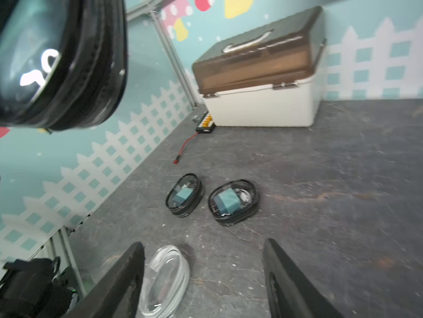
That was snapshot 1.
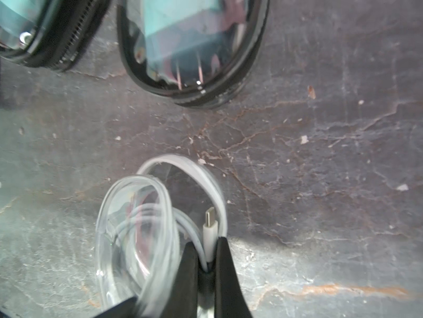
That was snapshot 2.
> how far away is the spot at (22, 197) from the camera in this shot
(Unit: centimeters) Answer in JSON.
{"answer_cm": 17.7}
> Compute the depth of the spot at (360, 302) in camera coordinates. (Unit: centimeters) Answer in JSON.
{"answer_cm": 11.4}
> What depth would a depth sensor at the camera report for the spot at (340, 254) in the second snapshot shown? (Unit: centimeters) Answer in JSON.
{"answer_cm": 11.3}
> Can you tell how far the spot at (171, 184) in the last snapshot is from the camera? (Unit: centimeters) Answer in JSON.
{"answer_cm": 13.3}
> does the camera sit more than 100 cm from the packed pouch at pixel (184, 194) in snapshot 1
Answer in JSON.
{"answer": false}
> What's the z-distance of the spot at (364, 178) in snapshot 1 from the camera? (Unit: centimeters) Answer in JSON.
{"answer_cm": 34.0}
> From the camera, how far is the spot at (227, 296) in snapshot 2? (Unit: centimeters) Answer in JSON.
{"answer_cm": 6.3}
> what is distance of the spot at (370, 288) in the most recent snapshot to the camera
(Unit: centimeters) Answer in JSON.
{"answer_cm": 11.1}
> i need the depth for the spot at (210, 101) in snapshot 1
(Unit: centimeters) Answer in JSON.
{"answer_cm": 57.0}
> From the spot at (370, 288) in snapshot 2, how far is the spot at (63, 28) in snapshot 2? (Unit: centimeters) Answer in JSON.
{"answer_cm": 24.7}
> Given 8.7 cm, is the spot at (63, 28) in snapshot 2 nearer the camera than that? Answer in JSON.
{"answer": false}
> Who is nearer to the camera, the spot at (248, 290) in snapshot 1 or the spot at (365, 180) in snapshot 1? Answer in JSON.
{"answer": "spot at (248, 290) in snapshot 1"}
